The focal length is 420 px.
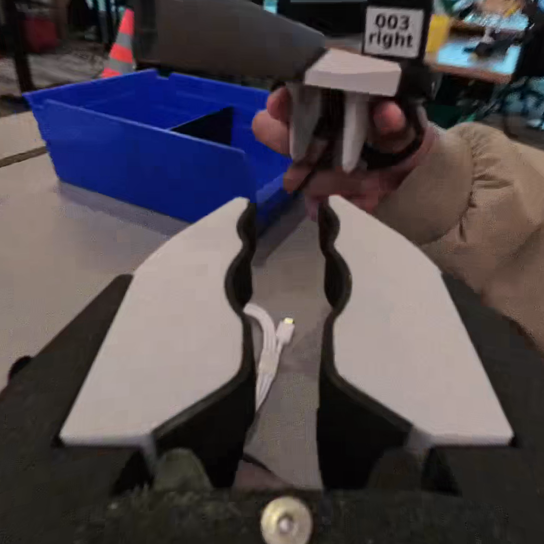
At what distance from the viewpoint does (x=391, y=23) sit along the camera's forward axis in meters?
0.27

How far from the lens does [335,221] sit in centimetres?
11.1

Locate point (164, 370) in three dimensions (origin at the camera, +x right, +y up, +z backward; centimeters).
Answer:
(-1.8, -1.6, -7.5)

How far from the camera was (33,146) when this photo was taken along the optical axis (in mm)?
596

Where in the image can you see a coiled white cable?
(269, 346)

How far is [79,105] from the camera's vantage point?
515 millimetres

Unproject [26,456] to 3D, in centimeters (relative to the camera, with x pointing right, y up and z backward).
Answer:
(-3.5, -2.5, -6.5)

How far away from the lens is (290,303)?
1.178ft

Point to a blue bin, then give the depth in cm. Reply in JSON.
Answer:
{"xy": [140, 145], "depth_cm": 41.5}

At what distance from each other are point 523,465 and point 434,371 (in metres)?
0.02

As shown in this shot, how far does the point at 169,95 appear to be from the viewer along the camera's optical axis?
608 millimetres

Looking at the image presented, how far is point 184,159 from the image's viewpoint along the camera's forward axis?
40.0 centimetres

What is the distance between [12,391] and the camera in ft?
0.24
